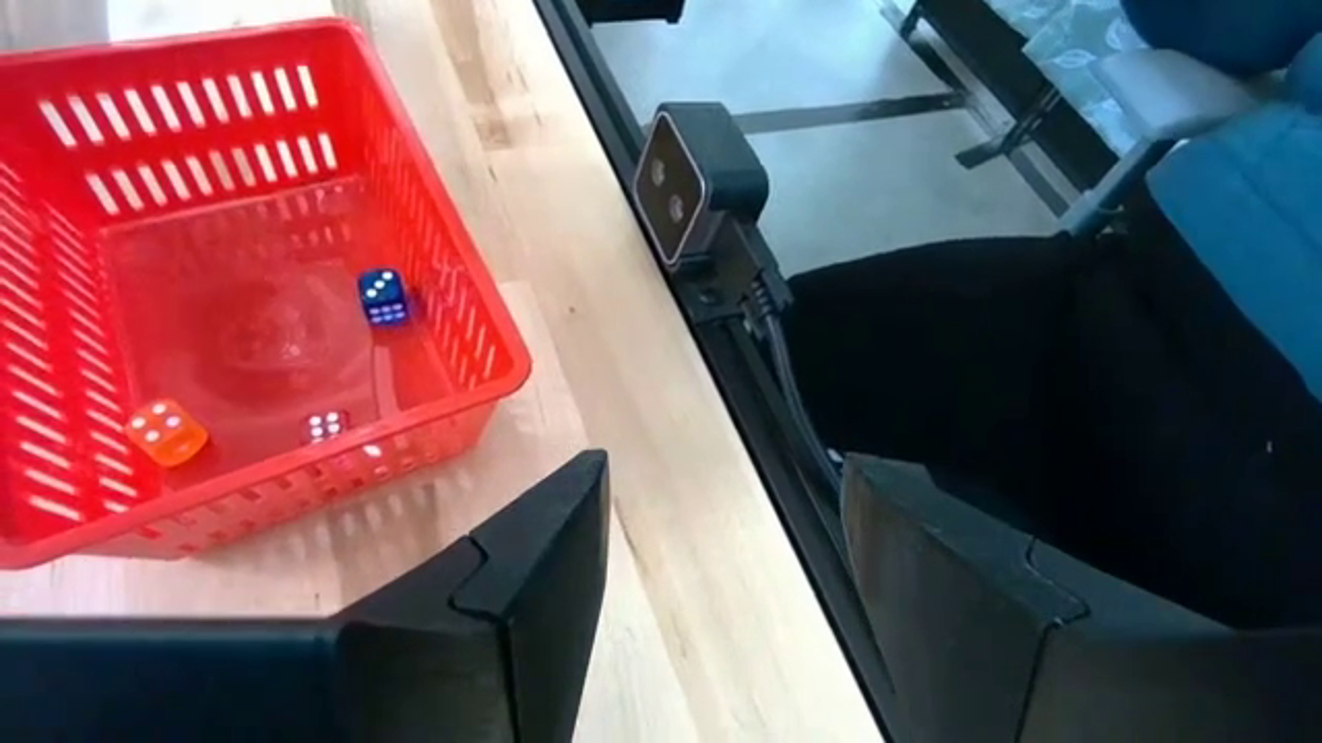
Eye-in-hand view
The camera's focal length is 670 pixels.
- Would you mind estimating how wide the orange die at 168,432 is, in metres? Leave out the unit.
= 0.019
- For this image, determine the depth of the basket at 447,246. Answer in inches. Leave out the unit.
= 7.5
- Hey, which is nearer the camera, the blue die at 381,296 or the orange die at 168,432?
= orange die
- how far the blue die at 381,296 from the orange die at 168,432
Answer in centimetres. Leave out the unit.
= 7.1
